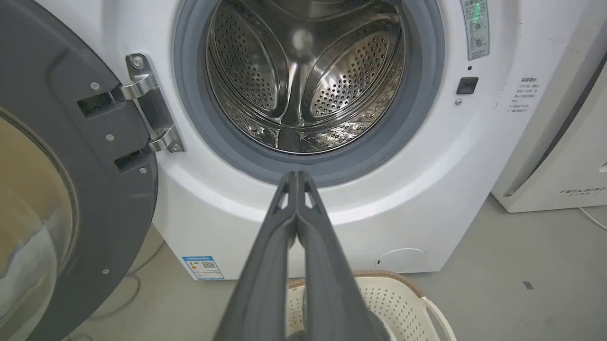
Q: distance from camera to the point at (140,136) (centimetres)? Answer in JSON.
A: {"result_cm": 28.5}
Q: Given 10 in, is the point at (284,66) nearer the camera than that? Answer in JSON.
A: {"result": false}
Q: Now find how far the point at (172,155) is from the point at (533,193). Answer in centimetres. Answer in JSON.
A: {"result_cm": 91.4}
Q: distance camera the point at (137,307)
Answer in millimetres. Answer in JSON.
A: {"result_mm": 566}
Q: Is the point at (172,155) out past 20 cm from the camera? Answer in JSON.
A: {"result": true}
